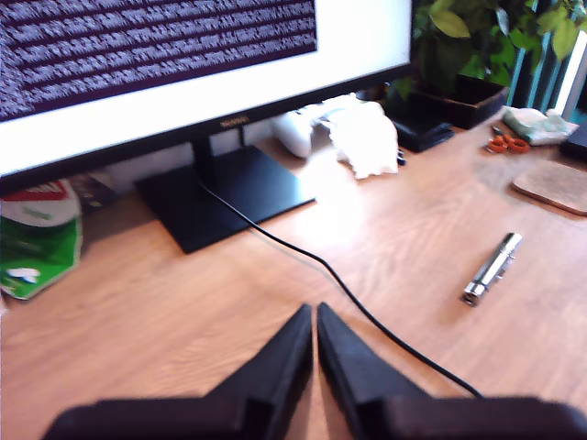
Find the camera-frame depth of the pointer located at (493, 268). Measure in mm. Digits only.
397
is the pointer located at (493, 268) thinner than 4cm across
yes
